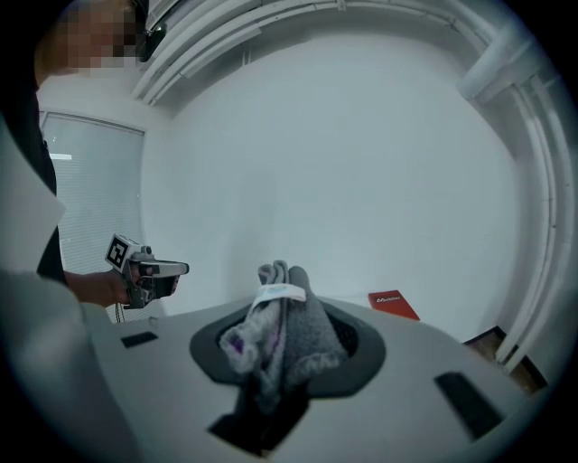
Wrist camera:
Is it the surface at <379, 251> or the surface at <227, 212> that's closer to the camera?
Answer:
Closer: the surface at <379, 251>
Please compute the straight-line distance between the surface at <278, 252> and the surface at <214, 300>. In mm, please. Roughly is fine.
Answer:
Looks like 794 mm.
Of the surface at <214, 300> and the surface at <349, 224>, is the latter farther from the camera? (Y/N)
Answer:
N
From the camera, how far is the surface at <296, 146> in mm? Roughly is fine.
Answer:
I'd say 690 mm.
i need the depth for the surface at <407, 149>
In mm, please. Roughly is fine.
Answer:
Its depth is about 509 mm.
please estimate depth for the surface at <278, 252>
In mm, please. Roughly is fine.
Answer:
795 mm from the camera.
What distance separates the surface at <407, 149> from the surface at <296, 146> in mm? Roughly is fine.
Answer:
It comes to 597 mm.
